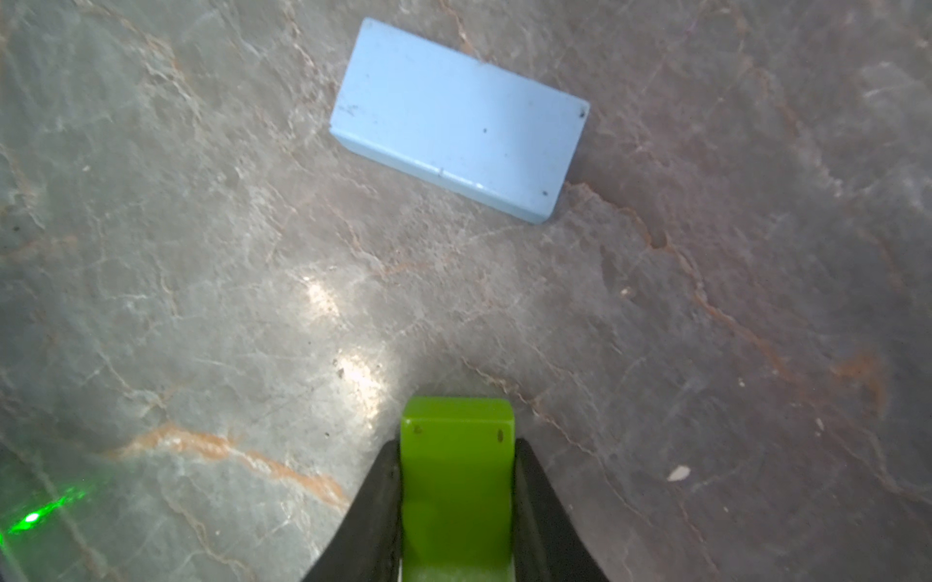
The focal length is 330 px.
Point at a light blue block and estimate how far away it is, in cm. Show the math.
Pixel: (441, 116)
Endpoints: (343, 79), (568, 165)
Size in pixels = √((568 - 343)² + (165 - 79)²) = 241 px
True size ≈ 6.0 cm
Depth = focal length · true size / size in pixels = 330 · 6.0 / 241 = 8.2 cm
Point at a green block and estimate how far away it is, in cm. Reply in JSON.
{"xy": [457, 433], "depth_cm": 8.4}
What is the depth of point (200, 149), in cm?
9.9
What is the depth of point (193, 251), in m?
0.100
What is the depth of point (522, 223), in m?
0.097
